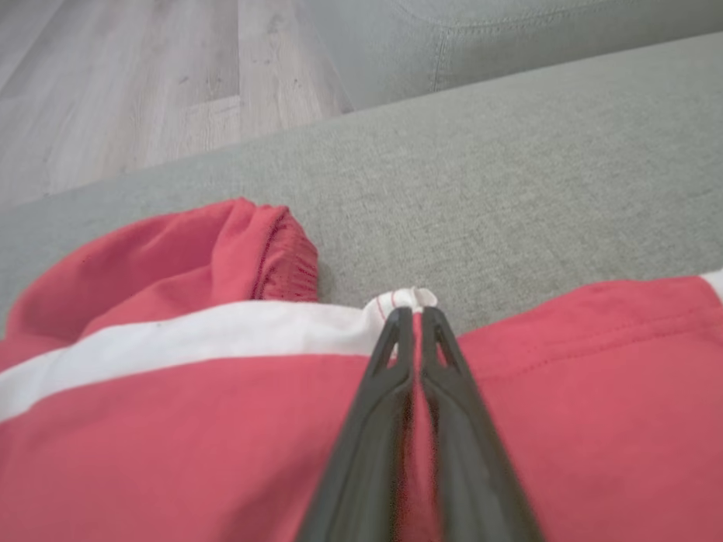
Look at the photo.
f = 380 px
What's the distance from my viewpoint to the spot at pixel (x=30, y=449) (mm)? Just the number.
105

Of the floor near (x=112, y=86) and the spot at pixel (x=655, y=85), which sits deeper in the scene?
floor near (x=112, y=86)

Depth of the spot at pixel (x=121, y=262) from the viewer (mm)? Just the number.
146

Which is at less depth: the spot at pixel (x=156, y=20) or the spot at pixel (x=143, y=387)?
spot at pixel (x=143, y=387)

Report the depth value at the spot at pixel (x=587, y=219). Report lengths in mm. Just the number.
140

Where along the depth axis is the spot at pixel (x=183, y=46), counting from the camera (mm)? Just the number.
1187

